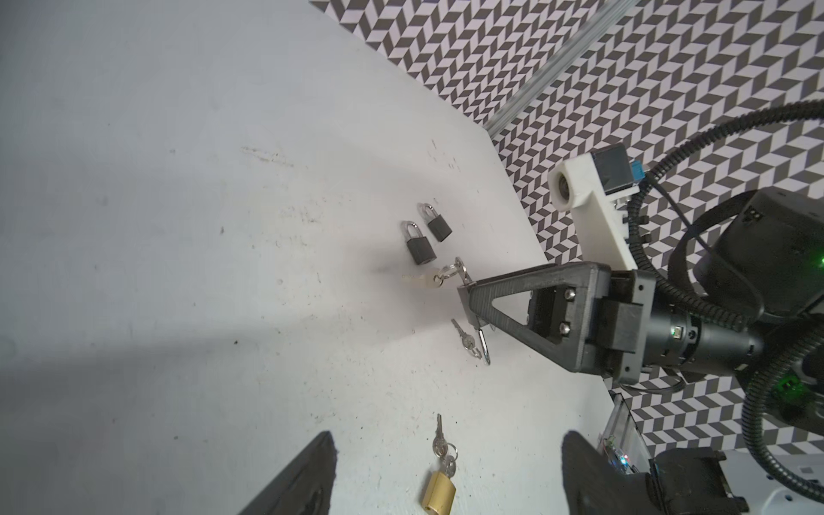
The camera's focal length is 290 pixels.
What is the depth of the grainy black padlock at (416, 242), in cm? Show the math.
True size ≈ 5.8 cm
Opposite edges: (406, 221), (427, 263)
Size in pixels = √((427 - 406)² + (263 - 221)²) = 47 px
Distance = focal length × true size / size in pixels = 290 × 5.8 / 47 = 35.8 cm
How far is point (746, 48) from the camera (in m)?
0.527
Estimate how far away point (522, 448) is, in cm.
32.9
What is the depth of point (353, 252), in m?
0.271
